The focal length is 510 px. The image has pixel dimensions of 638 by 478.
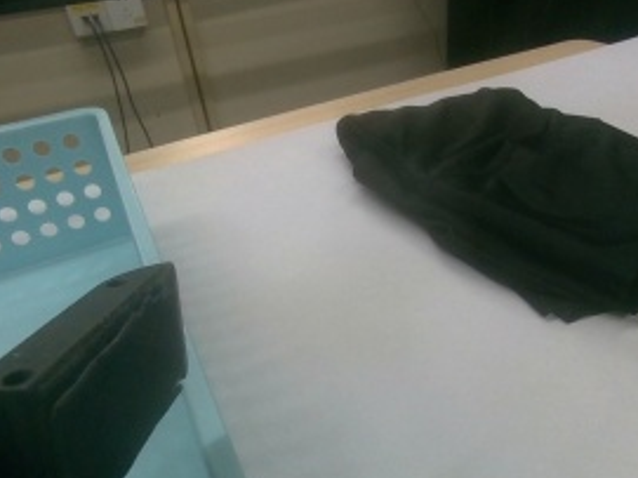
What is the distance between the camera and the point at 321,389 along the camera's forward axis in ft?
0.726

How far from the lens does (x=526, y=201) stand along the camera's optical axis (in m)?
0.276

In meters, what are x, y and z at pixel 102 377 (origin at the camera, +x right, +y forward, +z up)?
(-0.029, 0.071, -0.019)

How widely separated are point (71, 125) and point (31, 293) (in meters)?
0.095

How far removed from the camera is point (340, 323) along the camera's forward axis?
0.252 meters

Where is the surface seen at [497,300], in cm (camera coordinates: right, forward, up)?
(9.1, 25.2, -3.1)

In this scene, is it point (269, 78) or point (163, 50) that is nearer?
point (163, 50)

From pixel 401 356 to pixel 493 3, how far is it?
4.797 ft

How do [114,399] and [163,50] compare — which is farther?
[163,50]

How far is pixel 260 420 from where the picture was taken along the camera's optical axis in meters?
0.212

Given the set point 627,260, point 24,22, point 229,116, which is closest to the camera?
point 627,260

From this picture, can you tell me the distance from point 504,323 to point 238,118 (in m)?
1.466

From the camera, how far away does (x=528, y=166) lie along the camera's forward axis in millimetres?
307

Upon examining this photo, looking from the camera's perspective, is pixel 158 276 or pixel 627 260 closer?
pixel 158 276

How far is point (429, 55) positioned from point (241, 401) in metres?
1.827

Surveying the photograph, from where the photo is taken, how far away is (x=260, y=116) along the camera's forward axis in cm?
163.5

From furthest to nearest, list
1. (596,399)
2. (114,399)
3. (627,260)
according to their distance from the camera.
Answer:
(627,260), (596,399), (114,399)

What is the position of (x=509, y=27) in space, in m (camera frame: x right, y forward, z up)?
(0.553, 1.439, 0.613)

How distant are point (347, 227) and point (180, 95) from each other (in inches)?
50.69

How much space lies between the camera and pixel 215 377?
234mm

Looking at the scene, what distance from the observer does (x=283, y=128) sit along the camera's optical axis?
53.1 centimetres

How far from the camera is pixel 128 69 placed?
138.2 cm

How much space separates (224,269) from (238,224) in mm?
47
